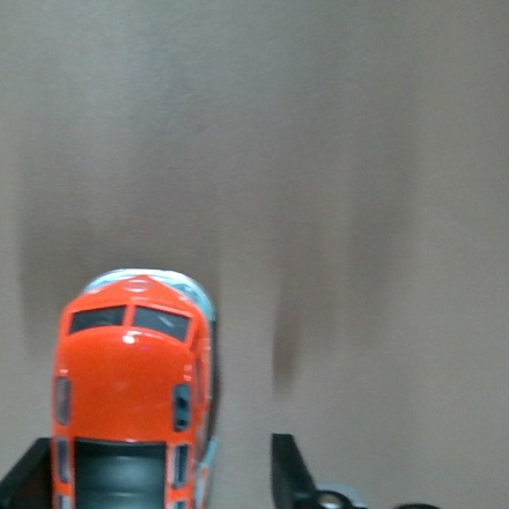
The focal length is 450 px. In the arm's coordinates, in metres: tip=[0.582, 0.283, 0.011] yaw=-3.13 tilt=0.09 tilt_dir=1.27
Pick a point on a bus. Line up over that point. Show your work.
Bus: pixel (128, 405)
Spot straight below the gripper: (167, 452)
Offset right in the image ≈ -0.008 m
Offset up in the image ≈ 0.032 m
Image right, in the arm's axes = (cos(yaw), sin(yaw)) = (cos(-3.13), sin(-3.13)) = (-1.000, -0.012)
Image up, in the arm's axes = (-sin(yaw), cos(yaw)) = (0.012, -1.000)
Move = offset right × image right + offset up × image up = -0.008 × (-1.000, -0.012) + 0.032 × (0.012, -1.000) = (0.008, -0.032) m
Goal = tip + move = (0.582, 0.283) + (0.008, -0.032) = (0.590, 0.251) m
Distance to move = √(0.008² + (-0.032)²) = 0.033 m
Lined up before the move (within 0.02 m)? 0.033 ≥ 0.02, so no
